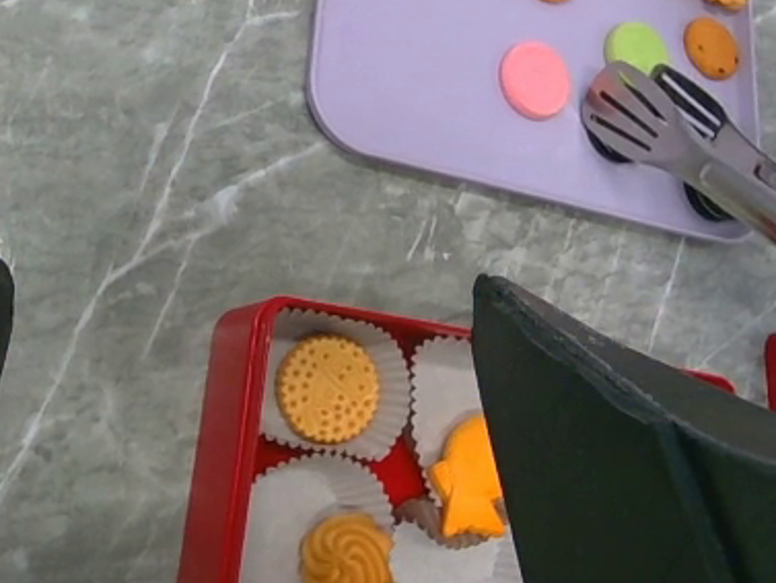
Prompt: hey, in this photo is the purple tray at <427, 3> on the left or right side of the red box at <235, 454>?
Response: right

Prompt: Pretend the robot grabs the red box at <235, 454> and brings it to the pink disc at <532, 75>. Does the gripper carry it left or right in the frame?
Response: right

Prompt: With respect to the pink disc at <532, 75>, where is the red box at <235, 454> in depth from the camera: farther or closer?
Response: closer

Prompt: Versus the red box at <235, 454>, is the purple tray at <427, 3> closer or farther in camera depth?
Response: farther

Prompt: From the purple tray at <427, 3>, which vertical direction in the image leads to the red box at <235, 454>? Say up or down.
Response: down

